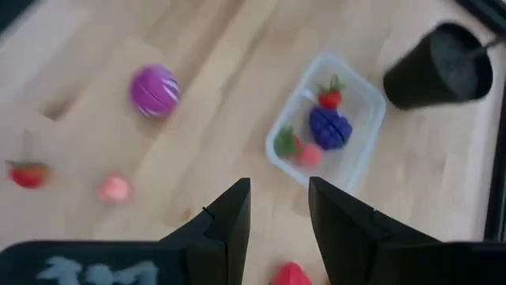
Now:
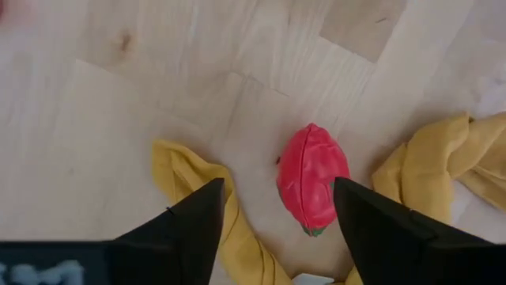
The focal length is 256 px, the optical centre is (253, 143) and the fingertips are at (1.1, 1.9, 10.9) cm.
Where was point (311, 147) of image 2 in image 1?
[292, 276]
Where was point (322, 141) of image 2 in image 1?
[297, 273]
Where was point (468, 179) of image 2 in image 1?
out of view
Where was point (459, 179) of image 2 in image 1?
out of view
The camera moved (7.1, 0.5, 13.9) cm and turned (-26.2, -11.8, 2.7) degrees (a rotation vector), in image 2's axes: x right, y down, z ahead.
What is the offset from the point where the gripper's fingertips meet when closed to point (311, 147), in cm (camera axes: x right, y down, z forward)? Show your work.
In image 1: (292, 276)
Lens distortion: small
Without the rotation = (292, 276) rotated by (26.2, 11.8, -2.7) degrees = (345, 149)
Parallax in x = 345 − 311 = 34 px
Pixels from centre = 345 − 253 = 92 px
Depth = (focal length × move right − pixels from centre × move ahead) ÷ parallax = (256 × 7.1 − 92 × 13.9) ÷ 34 = (1817.6 − 1278.8) ÷ 34 = 538.8 ÷ 34 = 15.8 cm
Right of the camera = (x − centre x) × depth ÷ focal length = (311 − 253) × 15.8 ÷ 256 = 3.6 cm
Down from the camera = (y − centre y) × depth ÷ focal length = (147 − 143) × 15.8 ÷ 256 = 0.2 cm
Offset = (right, down, depth) − fingertips = (3.6, 0.2, 15.8) − (1.1, 1.9, 10.9) = (2.5, -1.7, 4.9) cm
Between the fingers? no
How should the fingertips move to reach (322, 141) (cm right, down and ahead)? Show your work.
In image 1: (297, 273)
Lens distortion: small
Without the rotation = (297, 273) rotated by (26.2, 11.8, -2.7) degrees = (350, 146)
Parallax in x = 350 − 322 = 28 px
Pixels from centre = 350 − 253 = 97 px
Depth = (focal length × move right − pixels from centre × move ahead) ÷ parallax = (256 × 7.1 − 97 × 13.9) ÷ 28 = (1817.6 − 1348.3) ÷ 28 = 469.3 ÷ 28 = 16.8 cm
Right of the camera = (x − centre x) × depth ÷ focal length = (322 − 253) × 16.8 ÷ 256 = 4.5 cm
Down from the camera = (y − centre y) × depth ÷ focal length = (141 − 143) × 16.8 ÷ 256 = -0.1 cm
Offset = (right, down, depth) − fingertips = (4.5, -0.1, 16.8) − (1.1, 1.9, 10.9) = (3.4, -2.0, 5.9) cm
Between the fingers? no
